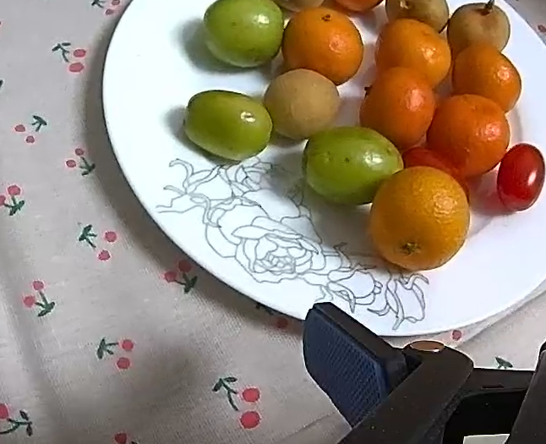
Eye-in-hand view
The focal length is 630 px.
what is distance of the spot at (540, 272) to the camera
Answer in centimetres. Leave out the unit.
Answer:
21.8
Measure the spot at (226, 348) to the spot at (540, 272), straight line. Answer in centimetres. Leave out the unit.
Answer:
11.7
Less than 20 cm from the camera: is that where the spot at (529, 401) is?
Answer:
Yep
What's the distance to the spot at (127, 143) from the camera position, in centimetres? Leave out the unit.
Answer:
21.8
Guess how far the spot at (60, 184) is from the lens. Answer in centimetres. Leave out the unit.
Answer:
22.1
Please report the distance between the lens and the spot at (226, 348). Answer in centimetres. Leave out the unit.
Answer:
20.3
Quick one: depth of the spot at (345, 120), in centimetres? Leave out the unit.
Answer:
24.2
